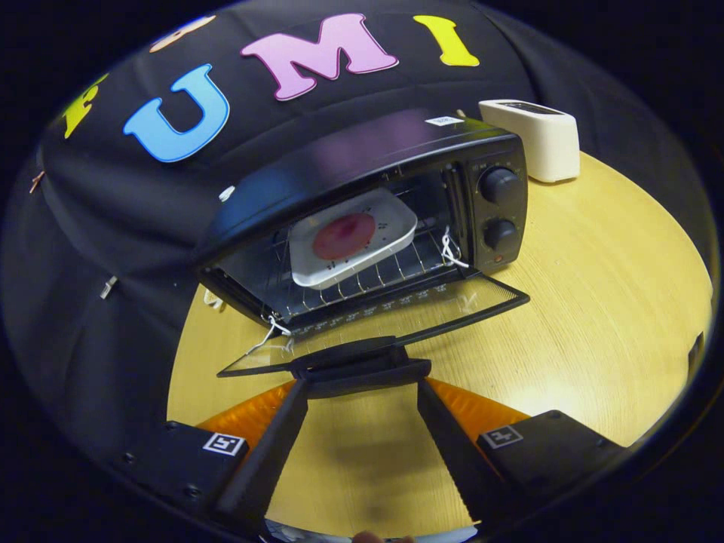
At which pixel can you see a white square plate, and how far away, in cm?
(393, 219), 26.5 cm

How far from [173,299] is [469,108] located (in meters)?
1.283

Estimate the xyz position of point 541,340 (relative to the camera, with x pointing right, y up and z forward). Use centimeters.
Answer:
(18.8, -8.0, 19.8)

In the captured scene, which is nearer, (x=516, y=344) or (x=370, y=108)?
(x=516, y=344)

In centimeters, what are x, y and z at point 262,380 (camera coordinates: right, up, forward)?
(-14.0, -17.5, 29.7)

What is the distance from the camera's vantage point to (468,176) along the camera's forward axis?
0.510ft

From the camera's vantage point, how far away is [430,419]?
10.9 cm

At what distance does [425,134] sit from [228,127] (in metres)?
0.671

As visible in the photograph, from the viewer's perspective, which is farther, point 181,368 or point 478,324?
point 181,368

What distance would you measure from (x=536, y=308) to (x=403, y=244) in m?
0.174

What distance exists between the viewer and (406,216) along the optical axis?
0.255 metres

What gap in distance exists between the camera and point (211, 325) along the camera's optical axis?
43.0 centimetres

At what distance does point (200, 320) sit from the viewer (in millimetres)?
460

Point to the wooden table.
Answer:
(589,287)

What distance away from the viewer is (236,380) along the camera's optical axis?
312mm

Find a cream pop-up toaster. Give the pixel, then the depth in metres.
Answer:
(539, 140), 0.271 metres

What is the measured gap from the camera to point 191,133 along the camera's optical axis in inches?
19.53

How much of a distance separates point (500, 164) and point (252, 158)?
713 millimetres

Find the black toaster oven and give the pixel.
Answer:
(354, 162)

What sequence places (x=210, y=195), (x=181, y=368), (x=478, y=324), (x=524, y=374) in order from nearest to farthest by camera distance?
1. (x=524, y=374)
2. (x=478, y=324)
3. (x=181, y=368)
4. (x=210, y=195)

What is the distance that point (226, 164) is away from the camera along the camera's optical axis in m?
0.615
